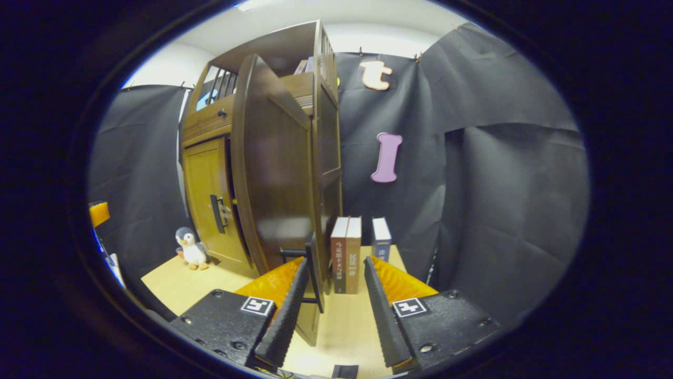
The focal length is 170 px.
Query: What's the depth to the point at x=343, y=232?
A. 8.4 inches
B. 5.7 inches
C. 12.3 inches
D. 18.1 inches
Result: D
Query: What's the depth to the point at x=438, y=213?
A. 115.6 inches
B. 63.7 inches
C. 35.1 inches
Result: C
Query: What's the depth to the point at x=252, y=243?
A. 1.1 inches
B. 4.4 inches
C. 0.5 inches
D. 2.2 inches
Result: B
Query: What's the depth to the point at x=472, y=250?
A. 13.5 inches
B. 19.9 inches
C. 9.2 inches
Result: B
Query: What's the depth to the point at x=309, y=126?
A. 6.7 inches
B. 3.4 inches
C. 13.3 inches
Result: C
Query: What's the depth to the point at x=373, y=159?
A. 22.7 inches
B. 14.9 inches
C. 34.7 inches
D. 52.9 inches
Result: C
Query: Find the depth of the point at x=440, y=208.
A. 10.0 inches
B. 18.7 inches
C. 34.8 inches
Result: C
